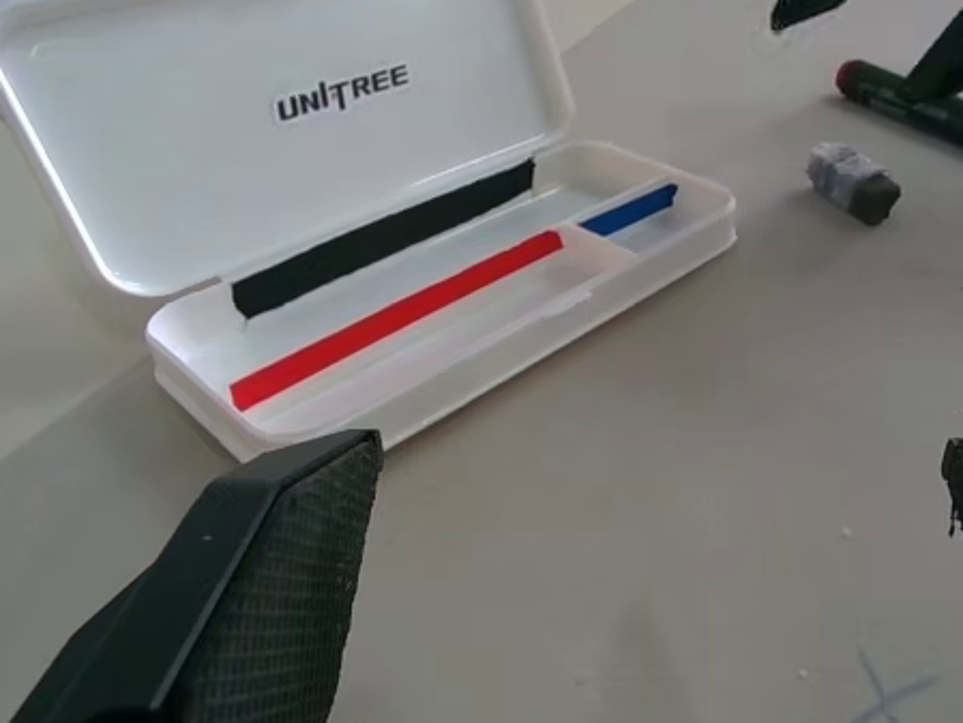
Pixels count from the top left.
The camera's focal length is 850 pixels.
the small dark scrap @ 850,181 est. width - 23 millimeters
